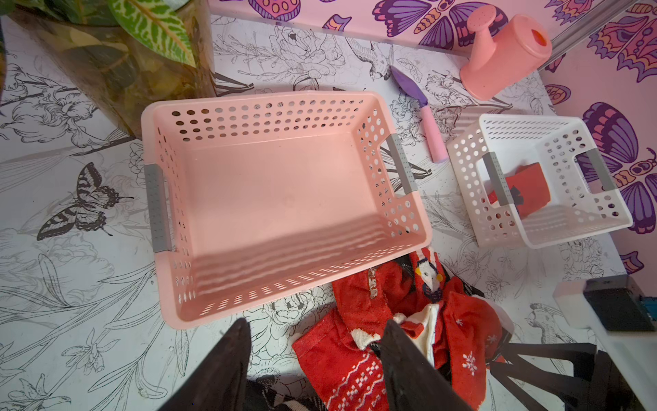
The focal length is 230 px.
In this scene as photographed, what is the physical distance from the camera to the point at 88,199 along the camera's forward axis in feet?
0.877

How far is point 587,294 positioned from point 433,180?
0.839 feet

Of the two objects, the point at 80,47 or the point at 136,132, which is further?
the point at 136,132

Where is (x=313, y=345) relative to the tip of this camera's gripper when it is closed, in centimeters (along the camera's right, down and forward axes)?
(-0.4, 10.7, 17.5)

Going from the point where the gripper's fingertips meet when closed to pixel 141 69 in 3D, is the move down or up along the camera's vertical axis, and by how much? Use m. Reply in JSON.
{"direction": "up", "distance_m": 0.161}

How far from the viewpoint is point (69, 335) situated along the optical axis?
0.762 feet

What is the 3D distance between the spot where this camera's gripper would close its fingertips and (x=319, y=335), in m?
0.205

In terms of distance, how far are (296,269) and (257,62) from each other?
320 millimetres

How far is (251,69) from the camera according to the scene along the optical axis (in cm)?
37.8

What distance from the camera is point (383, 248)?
1.078 feet

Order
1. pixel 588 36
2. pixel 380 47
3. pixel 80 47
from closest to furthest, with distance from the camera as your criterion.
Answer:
pixel 80 47, pixel 380 47, pixel 588 36

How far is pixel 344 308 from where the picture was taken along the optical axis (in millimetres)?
275

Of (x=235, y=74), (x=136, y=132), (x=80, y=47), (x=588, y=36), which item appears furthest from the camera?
(x=588, y=36)

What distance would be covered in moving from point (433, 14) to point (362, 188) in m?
0.416

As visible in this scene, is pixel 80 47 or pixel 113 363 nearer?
pixel 80 47

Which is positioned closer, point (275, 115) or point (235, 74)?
point (275, 115)

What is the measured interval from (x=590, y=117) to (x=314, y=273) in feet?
2.615

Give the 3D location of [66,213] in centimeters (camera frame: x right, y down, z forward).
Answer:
(-28.2, 1.3, 25.9)

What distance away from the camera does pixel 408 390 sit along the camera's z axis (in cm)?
7.0

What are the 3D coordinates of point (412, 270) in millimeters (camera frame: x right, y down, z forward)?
(127, 86, 308)

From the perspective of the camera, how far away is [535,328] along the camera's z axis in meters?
0.394

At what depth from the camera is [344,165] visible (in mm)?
369

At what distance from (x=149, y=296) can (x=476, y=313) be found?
397mm

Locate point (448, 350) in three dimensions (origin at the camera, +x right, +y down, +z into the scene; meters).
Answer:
(0.156, 0.165, 0.273)

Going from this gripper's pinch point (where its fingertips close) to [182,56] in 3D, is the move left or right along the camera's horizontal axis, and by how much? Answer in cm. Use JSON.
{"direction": "left", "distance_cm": 8.3}

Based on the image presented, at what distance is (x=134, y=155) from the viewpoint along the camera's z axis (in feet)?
0.965

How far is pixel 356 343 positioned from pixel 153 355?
0.721 ft
